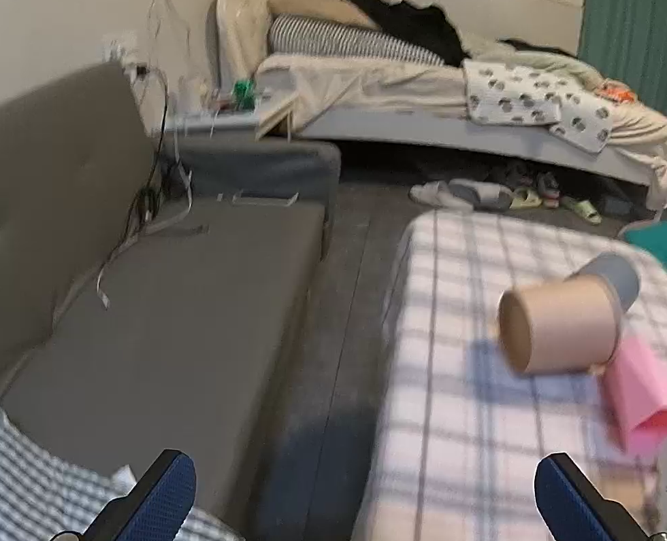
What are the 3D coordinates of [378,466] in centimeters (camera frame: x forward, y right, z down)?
(26.7, 3.1, 13.6)

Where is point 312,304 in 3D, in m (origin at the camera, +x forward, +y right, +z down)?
(1.198, -0.060, 0.096)

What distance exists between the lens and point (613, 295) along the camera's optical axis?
0.294 meters

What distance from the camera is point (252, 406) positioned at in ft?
1.879

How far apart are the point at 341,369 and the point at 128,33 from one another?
118.5cm

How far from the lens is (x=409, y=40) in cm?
168.4

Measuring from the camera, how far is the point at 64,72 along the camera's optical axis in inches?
32.12

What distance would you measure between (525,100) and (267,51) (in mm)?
1187

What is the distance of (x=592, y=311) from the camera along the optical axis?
0.292m

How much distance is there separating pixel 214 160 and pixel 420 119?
947 millimetres

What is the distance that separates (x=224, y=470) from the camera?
48.0 centimetres

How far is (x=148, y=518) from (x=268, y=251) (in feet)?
2.701

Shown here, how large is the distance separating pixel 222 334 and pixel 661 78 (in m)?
3.777

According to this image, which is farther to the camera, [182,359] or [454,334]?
[182,359]

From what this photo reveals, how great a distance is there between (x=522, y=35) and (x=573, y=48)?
16.69 inches

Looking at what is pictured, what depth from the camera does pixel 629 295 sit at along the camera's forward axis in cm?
35.6

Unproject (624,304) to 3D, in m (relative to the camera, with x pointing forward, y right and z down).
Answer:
(0.349, 0.293, 0.023)

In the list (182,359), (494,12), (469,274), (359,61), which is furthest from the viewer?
(494,12)

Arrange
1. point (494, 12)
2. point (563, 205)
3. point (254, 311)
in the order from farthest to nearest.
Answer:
point (494, 12)
point (563, 205)
point (254, 311)

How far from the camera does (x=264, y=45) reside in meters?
1.791

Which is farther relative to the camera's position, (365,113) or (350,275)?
(365,113)

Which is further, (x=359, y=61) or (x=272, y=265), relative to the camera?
(x=359, y=61)

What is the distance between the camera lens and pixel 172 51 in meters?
1.290
